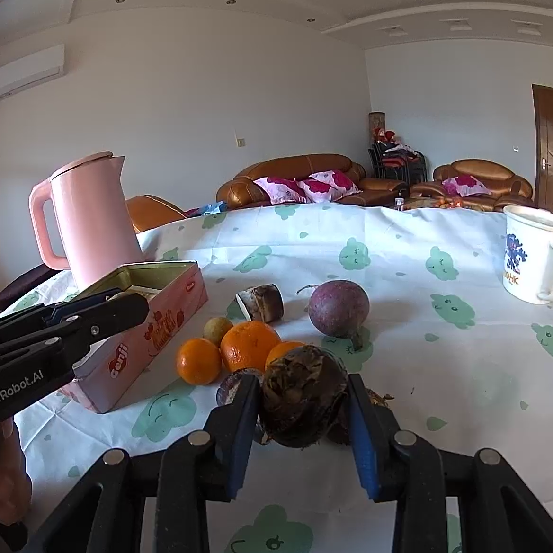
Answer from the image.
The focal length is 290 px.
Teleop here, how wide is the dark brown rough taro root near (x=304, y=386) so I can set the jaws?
About 0.030 metres, judging by the image.
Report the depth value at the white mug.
Roughly 0.221 metres.
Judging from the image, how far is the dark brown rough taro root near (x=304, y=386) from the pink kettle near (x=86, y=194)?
Looks like 0.453 metres.
